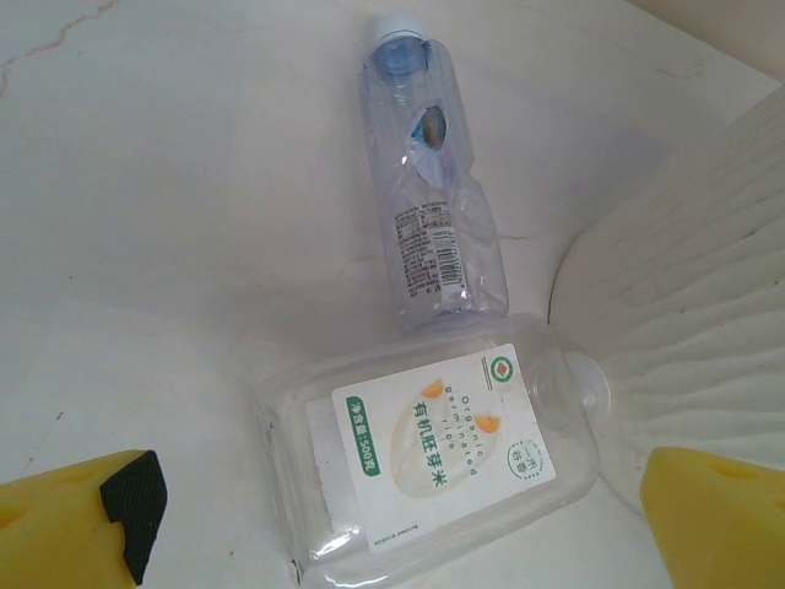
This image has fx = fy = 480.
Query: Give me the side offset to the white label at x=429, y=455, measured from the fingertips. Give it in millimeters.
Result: right: 12 mm
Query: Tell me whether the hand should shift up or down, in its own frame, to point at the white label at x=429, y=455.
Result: down
